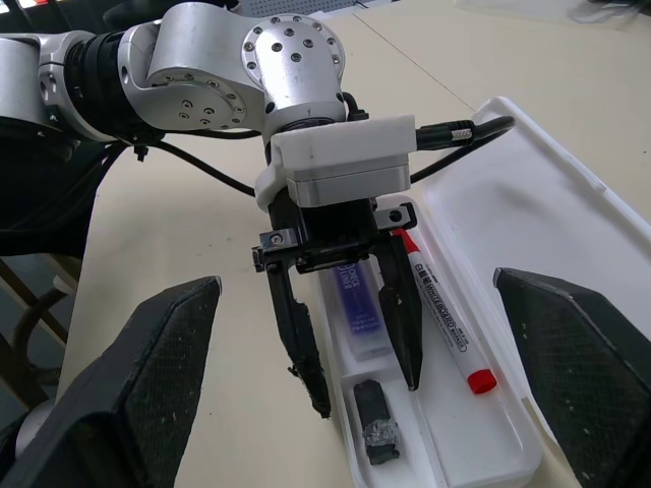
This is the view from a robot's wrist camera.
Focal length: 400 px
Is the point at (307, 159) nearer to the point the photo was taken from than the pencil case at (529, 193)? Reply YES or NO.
YES.
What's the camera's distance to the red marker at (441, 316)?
239 mm.
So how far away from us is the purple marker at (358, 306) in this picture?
245 mm.
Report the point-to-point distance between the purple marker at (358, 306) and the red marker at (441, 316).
50 mm.
